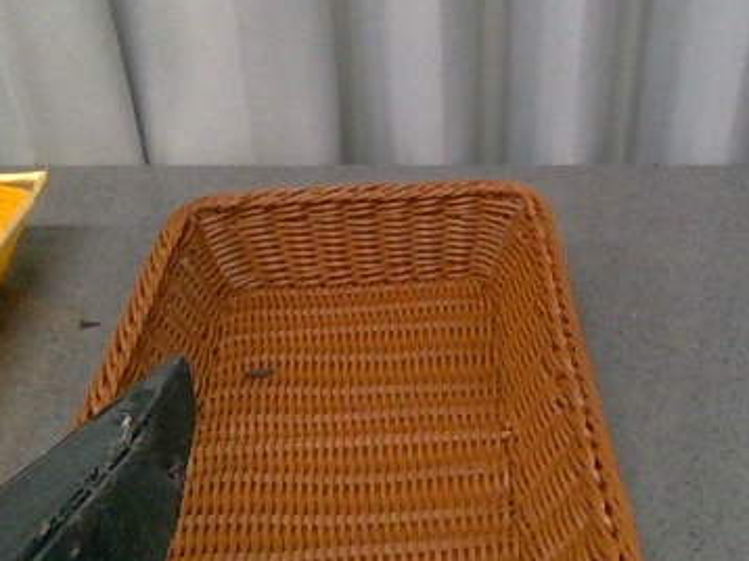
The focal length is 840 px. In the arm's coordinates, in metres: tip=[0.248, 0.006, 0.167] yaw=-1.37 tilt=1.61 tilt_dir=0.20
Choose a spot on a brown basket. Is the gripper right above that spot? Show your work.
Brown basket: pixel (406, 505)
Where the gripper would land: below the picture
Error right in the picture ≈ -0.039 m
Error up in the picture ≈ 0.209 m
Picture right, in the arm's axes = (cos(yaw), sin(yaw)) = (cos(-1.37), sin(-1.37)) = (0.199, -0.980)
Picture up, in the arm's axes = (-sin(yaw), cos(yaw)) = (0.980, 0.199)
Move = error right · picture right + error up · picture up = -0.039 · (0.199, -0.980) + 0.209 · (0.980, 0.199) = (0.197, 0.080) m
Target = tip + move = (0.248, 0.006) + (0.197, 0.080) = (0.445, 0.086) m
Distance to move = √(0.197² + 0.080²) = 0.213 m
Lined up (within 0.02 m)? 0.213 ≥ 0.02, so no
